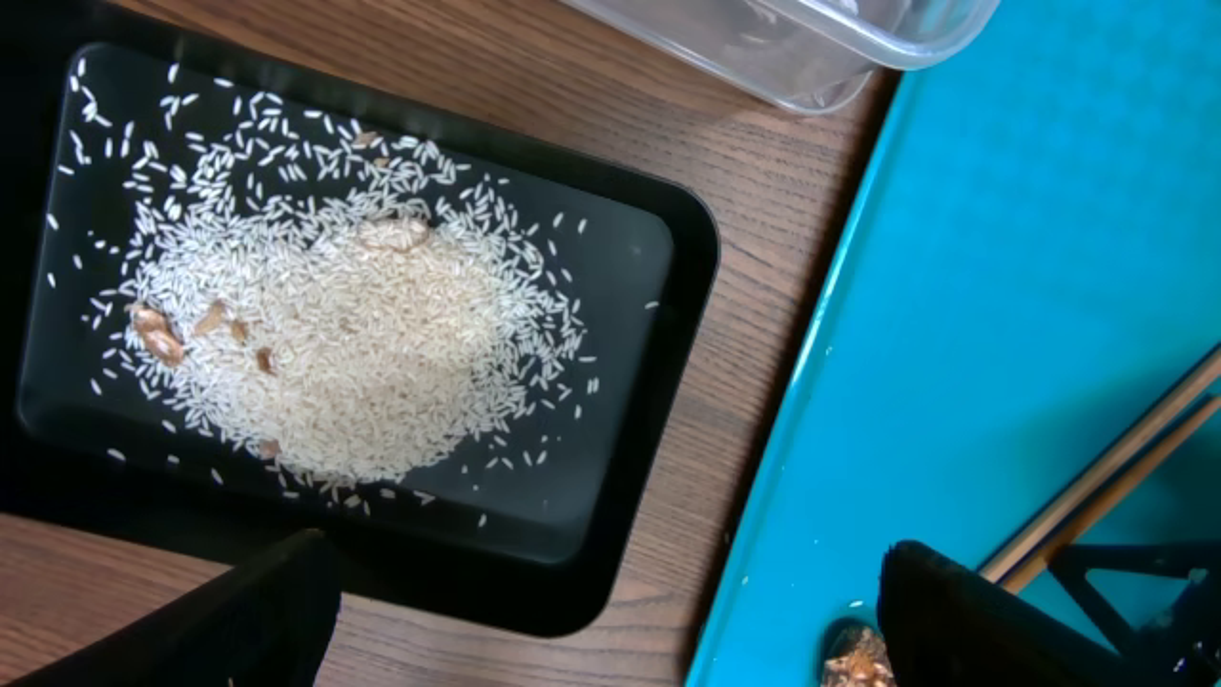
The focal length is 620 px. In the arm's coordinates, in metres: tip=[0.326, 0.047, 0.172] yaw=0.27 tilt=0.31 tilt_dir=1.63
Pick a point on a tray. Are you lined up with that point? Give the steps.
Tray: at (1019, 308)
Spot straight below the gripper: (583, 362)
Offset right in the picture ~ 0.196 m
Offset up in the picture ~ 0.025 m
Picture right, in the arm's axes = (cos(yaw), sin(yaw)) = (cos(0.27), sin(0.27)) = (0.964, 0.267)
Picture up, in the arm's axes = (-sin(yaw), cos(yaw)) = (-0.267, 0.964)
Move = offset right * picture right + offset up * picture up = 0.196 * (0.964, 0.267) + 0.025 * (-0.267, 0.964) = (0.182, 0.076) m
Target = tip + move = (0.326, 0.047) + (0.182, 0.076) = (0.508, 0.123) m
Length of the move = sqrt(0.182**2 + 0.076**2) = 0.197 m
Lined up (within 0.02 m)? 0.197 >= 0.02, so no
